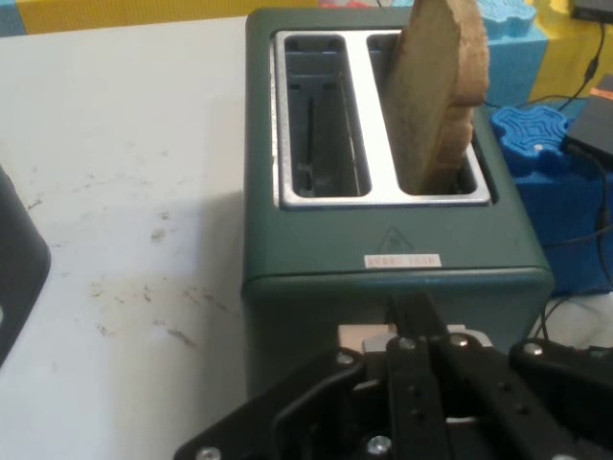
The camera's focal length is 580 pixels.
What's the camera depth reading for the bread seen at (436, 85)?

10.7 inches

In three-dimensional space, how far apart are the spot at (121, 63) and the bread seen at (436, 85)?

16.0 inches

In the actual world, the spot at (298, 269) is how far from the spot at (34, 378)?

8.9 inches

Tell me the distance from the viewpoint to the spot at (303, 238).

9.2 inches

